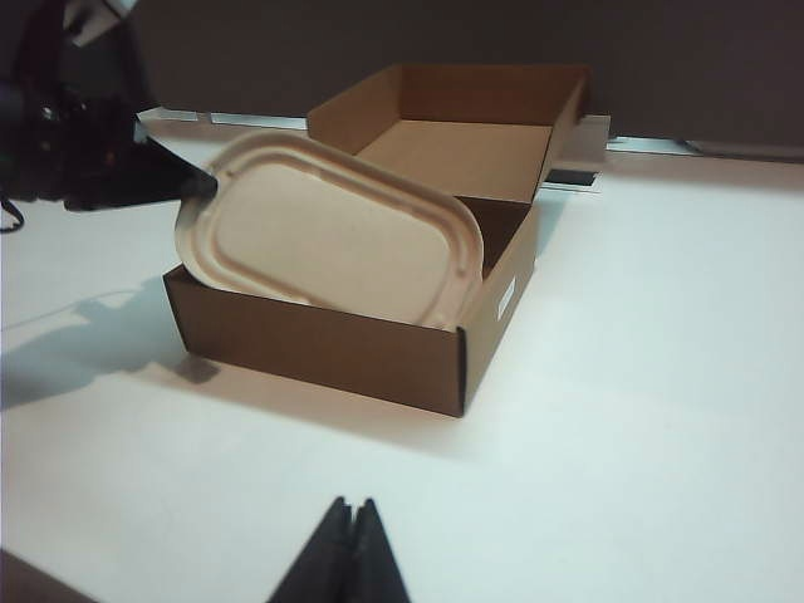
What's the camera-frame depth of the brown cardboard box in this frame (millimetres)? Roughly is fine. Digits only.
587

